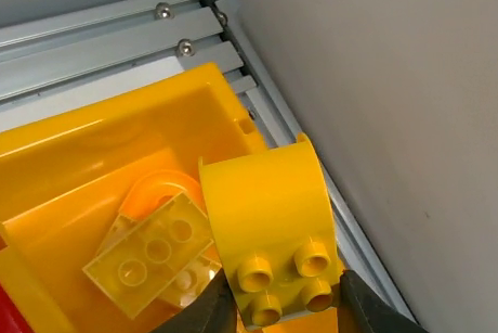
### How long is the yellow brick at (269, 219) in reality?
I'd put the yellow brick at (269, 219) at 5 cm.

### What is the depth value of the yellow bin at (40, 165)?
It's 17 cm away.

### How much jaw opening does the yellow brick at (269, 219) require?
It measures about 3 cm.

